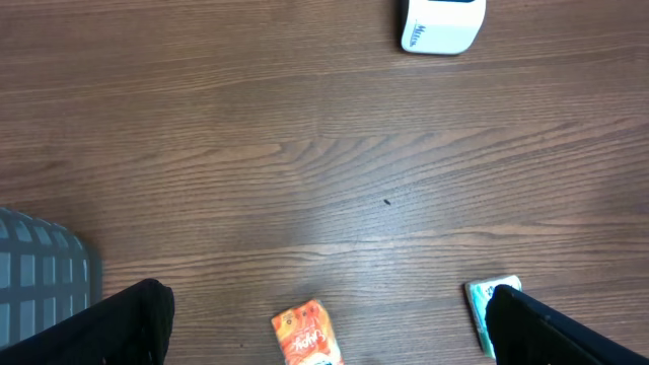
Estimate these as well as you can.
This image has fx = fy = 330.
To line up on the orange packet, the camera view shows the gripper should go down.
The end effector reaches the white scanner with its fingertips after moving thirteen centimetres to the right, seven centimetres up and thirty-five centimetres forward.
The off-center distance of the orange packet from the gripper centerline is two centimetres to the left.
Along where the gripper points, the separation between its tips and the grey basket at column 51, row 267 is thirteen centimetres.
In the gripper's forward direction, the gap from the tips to the orange packet measures sixteen centimetres.
Laterally, the grey basket lies away from the gripper tips by twenty-two centimetres to the left.
